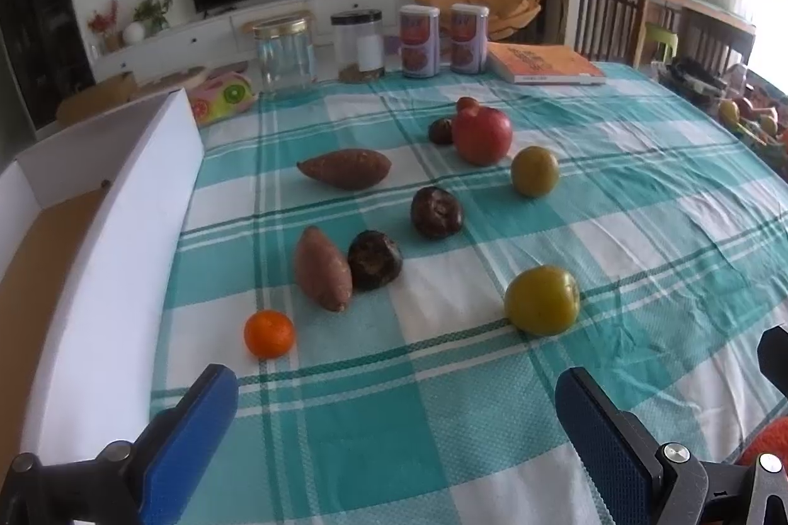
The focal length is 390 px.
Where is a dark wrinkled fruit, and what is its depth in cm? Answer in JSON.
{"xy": [375, 257], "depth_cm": 28.4}
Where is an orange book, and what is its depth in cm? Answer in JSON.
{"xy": [519, 64], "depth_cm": 58.2}
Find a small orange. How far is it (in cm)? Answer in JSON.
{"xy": [271, 337], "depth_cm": 24.2}
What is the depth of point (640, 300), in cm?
27.0
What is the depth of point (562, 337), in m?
0.252
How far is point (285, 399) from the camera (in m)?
0.231
